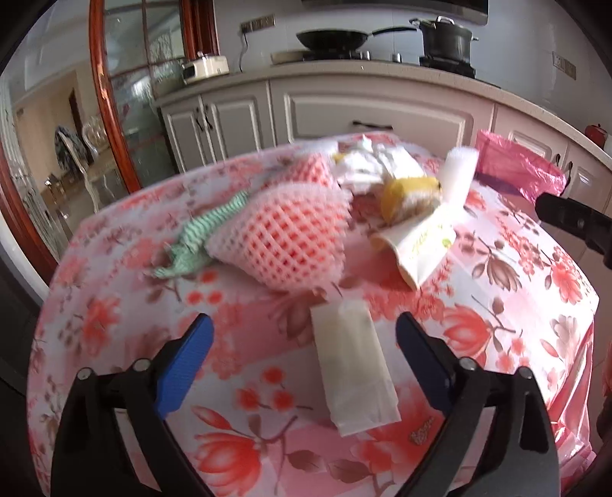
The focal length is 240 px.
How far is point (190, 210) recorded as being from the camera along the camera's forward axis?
31.4cm

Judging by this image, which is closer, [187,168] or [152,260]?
[152,260]

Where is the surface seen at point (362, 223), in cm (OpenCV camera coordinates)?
(6.5, -3.2, 26.0)

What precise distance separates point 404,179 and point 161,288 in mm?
274

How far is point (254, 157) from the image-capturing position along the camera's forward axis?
17.37 inches

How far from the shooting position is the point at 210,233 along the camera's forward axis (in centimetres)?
19.8

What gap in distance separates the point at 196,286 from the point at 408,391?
7.92 inches

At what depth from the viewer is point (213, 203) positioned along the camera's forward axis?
320mm

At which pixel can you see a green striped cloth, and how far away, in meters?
(191, 245), 0.190 meters

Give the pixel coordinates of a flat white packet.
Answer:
(356,367)

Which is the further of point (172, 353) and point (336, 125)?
point (336, 125)

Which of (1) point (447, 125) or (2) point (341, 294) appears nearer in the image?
(2) point (341, 294)

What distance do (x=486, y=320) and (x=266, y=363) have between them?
189 mm

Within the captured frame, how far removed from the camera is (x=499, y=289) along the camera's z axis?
17.5 centimetres

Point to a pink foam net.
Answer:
(283, 237)

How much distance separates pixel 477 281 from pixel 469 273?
1.3cm

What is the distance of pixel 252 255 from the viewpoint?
16.5 centimetres

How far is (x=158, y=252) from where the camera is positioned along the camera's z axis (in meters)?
0.25

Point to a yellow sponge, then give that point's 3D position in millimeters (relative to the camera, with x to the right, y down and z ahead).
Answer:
(409, 195), at (101, -54, 208)

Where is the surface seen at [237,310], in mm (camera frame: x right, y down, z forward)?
(-56, 49, 188)

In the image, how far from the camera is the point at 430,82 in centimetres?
43.6
